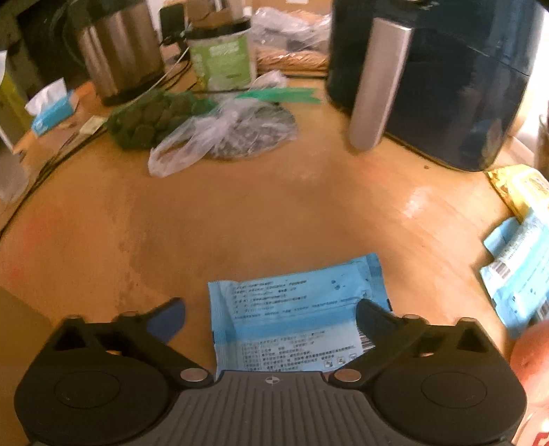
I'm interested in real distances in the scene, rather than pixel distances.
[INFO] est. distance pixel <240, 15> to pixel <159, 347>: 38.6cm
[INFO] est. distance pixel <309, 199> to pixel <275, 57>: 31.0cm
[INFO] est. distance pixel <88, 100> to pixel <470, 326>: 73.3cm
